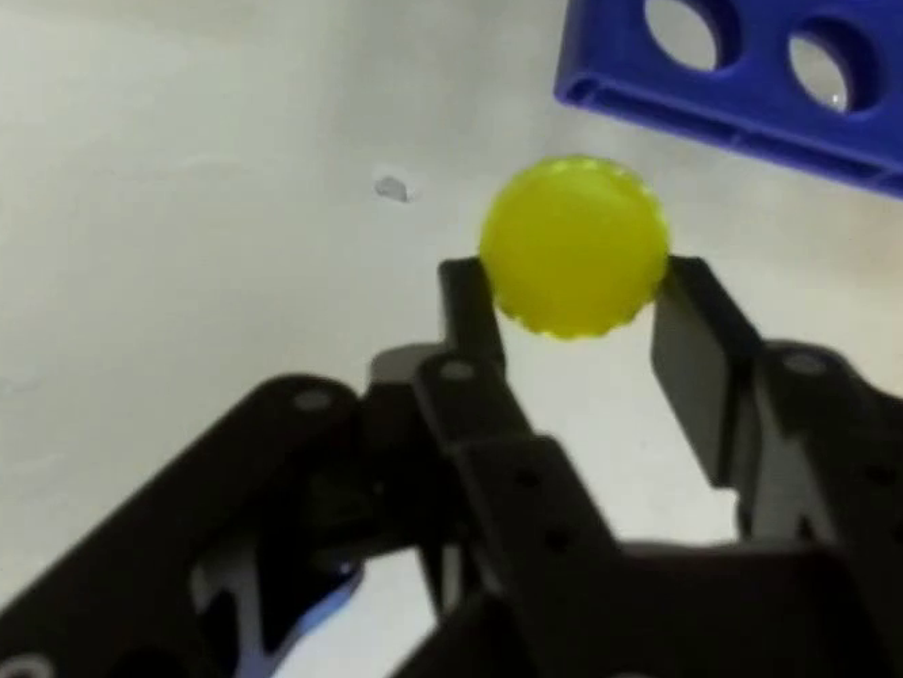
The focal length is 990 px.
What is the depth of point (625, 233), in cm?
15.8
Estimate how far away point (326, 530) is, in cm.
11.8
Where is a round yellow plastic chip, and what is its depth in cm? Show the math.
Pixel: (576, 236)
Opposite edges: (544, 162), (606, 331)
Span in the image = √((606 - 544)² + (331 - 162)²) = 180 px
Real span ≈ 2.9 cm
Depth = focal length · real span / span in the image = 990 · 2.9 / 180 = 15.9 cm
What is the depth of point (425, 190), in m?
0.36
